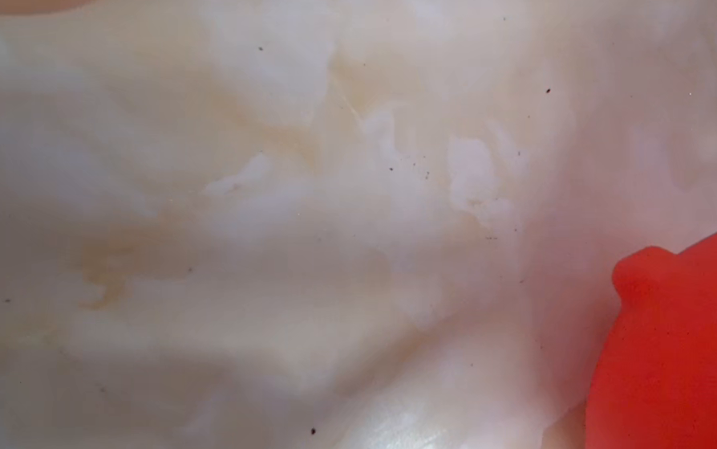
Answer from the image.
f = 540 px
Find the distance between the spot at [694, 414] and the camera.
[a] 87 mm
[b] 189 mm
[a] 87 mm
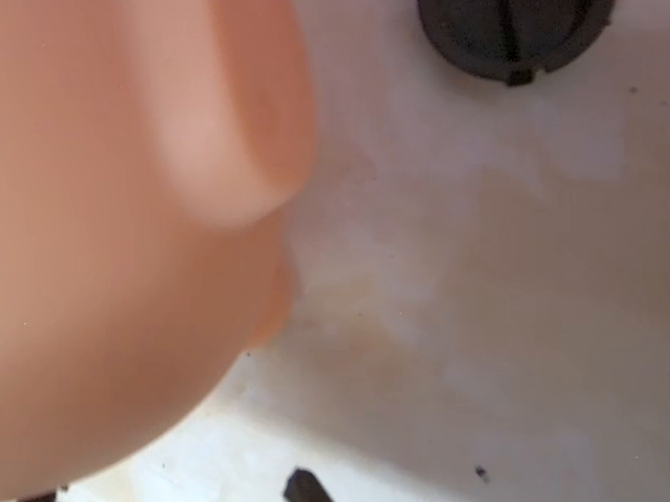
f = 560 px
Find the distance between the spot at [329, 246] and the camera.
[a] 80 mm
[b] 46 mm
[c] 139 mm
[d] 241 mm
[c] 139 mm
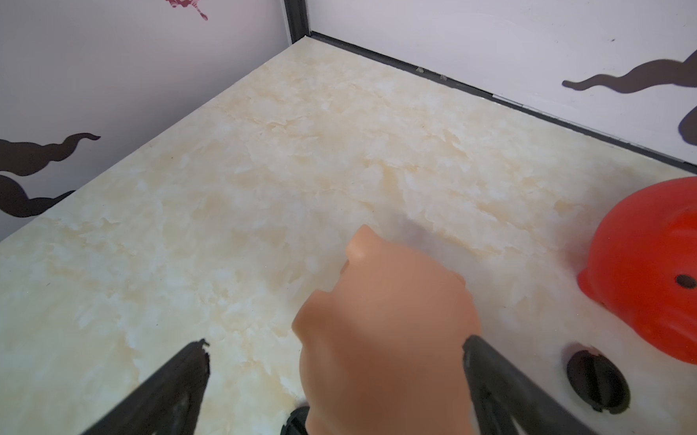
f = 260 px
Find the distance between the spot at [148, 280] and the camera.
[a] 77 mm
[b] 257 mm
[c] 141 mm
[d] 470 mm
[b] 257 mm
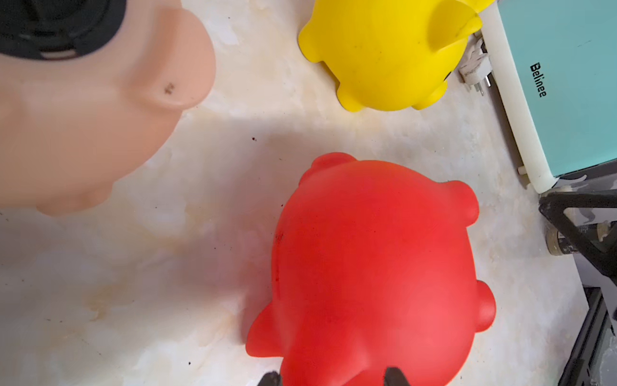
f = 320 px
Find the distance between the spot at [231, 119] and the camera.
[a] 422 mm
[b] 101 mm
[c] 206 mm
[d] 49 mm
[c] 206 mm
